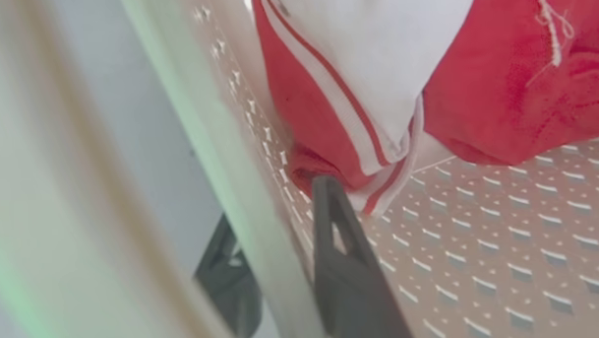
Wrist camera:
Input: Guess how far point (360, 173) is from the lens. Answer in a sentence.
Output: The distance from the camera to point (360, 173) is 195 mm.
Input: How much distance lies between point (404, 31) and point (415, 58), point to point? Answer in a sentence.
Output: Measured point to point, point (404, 31) and point (415, 58) are 10 mm apart.
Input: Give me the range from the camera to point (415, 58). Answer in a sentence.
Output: Measured from the camera, point (415, 58) is 162 mm away.
